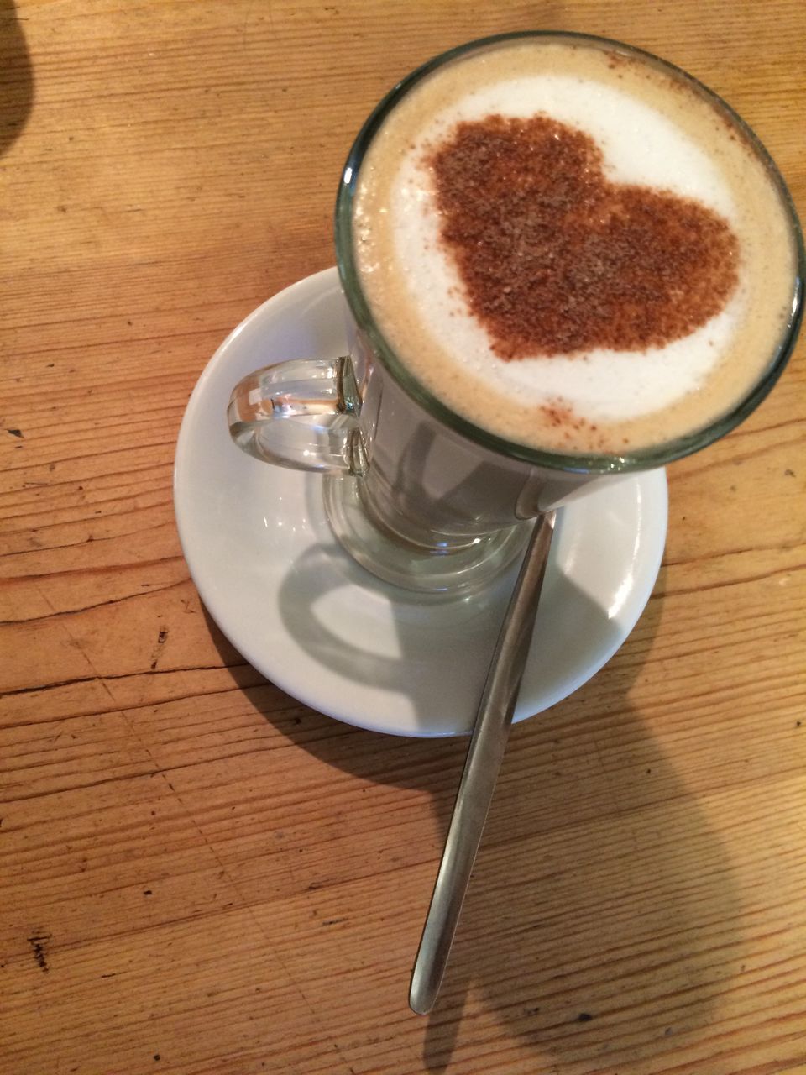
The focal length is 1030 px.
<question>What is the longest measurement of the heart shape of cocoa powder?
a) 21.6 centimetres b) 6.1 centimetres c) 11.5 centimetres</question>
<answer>b</answer>
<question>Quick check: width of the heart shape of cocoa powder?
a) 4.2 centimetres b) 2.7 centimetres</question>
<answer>a</answer>
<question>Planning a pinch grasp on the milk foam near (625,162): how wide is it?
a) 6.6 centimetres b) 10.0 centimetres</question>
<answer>a</answer>
